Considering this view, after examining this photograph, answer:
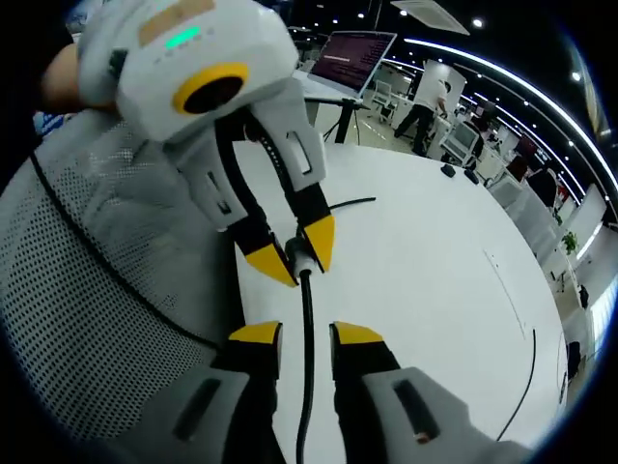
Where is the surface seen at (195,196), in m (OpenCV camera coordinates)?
(-0.063, -0.021, 0.099)

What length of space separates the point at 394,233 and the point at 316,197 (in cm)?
27.3

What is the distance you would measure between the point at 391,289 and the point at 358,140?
2.847m

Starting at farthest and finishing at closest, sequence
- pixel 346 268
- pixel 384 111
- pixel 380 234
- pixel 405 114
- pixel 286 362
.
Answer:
1. pixel 384 111
2. pixel 405 114
3. pixel 380 234
4. pixel 346 268
5. pixel 286 362

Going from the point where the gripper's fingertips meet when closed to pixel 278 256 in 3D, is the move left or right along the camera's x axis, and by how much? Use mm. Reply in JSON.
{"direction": "left", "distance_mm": 25}

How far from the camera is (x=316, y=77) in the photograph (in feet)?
1.896

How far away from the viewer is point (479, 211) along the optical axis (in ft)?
1.760

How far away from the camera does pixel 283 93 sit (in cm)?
8.3

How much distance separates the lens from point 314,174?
0.114 metres

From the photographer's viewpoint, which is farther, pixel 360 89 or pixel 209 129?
pixel 360 89

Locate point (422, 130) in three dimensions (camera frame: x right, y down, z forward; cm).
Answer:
(191.7, -176.5, 276.9)

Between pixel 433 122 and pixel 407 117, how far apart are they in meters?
0.482

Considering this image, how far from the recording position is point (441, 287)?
0.290m

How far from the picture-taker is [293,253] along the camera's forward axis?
146mm

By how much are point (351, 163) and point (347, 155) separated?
0.150ft

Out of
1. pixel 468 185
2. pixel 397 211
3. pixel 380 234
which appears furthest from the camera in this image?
pixel 468 185

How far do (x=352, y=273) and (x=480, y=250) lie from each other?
39.1 cm

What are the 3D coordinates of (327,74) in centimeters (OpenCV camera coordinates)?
(6.0, -53.4, 52.8)

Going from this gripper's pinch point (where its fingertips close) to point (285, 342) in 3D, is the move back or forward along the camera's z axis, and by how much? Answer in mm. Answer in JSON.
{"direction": "forward", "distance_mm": 74}

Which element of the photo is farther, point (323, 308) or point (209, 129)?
point (323, 308)

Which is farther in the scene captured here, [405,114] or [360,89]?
[405,114]

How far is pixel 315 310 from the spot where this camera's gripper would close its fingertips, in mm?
111

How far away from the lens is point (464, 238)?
0.401m

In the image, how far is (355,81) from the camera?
1.429ft

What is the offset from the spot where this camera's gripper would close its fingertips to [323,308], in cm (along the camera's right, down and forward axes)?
(1.3, 2.8, 11.0)

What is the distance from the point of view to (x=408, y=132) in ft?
10.771

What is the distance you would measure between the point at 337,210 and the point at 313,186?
244 millimetres
